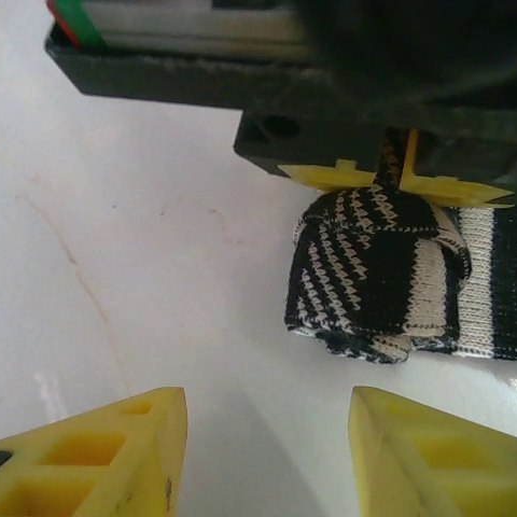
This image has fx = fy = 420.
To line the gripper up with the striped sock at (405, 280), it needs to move 34 mm right.
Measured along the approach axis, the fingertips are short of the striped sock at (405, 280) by 23 mm.
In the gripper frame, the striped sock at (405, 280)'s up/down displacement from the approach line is 20 mm up.
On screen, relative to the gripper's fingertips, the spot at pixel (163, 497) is lower.
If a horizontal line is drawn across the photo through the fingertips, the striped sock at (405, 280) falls above it.
